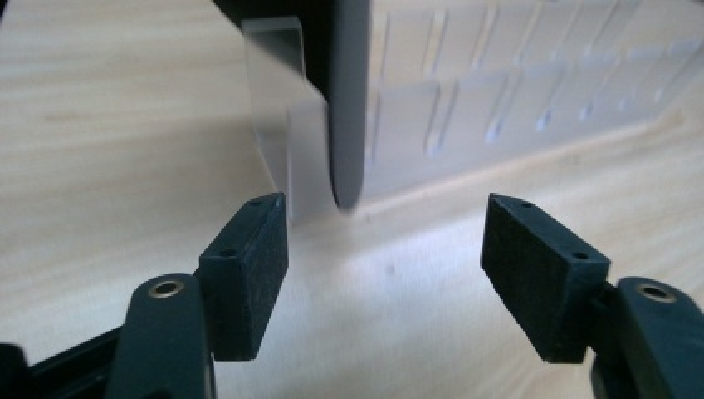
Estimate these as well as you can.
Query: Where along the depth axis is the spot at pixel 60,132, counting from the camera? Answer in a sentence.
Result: It's roughly 200mm from the lens.
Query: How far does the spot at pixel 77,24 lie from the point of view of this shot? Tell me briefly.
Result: Roughly 275mm.
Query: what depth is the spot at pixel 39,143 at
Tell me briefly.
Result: Somewhere near 192mm.
